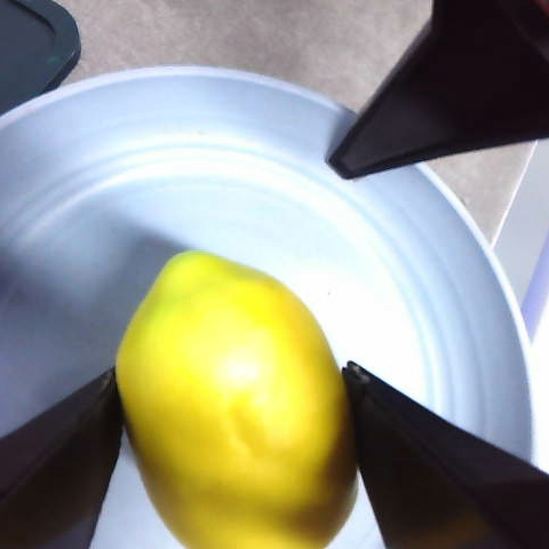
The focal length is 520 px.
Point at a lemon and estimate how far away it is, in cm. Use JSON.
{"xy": [233, 400], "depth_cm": 10.2}
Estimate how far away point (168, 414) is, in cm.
10.5
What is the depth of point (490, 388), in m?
0.20
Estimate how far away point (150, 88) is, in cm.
19.5
